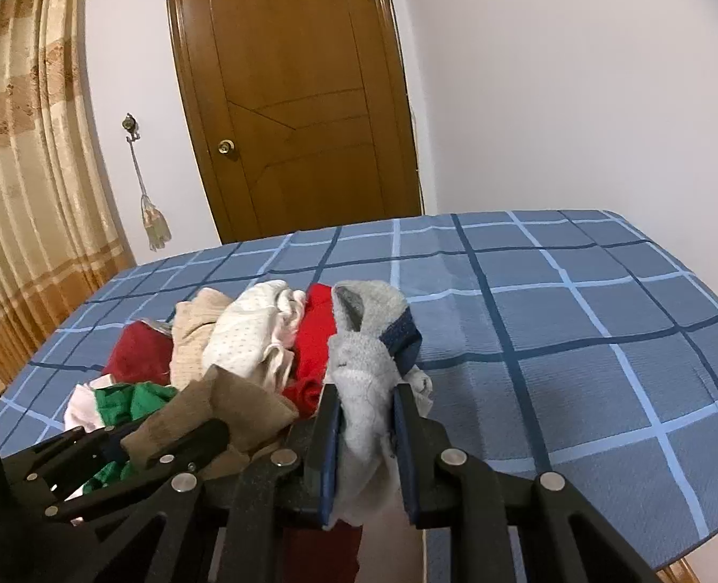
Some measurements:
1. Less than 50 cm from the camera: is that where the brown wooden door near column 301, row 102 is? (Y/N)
N
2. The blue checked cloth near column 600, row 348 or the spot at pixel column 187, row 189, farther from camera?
I'd go with the spot at pixel column 187, row 189.
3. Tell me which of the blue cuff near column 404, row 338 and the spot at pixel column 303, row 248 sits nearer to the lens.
The blue cuff near column 404, row 338, it seems.
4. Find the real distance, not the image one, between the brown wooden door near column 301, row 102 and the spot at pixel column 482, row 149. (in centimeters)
It comes to 72.9 cm.
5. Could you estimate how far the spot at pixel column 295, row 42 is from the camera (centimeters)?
Roughly 102.9 cm from the viewpoint.
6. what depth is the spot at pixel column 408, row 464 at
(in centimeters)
7.4 cm.
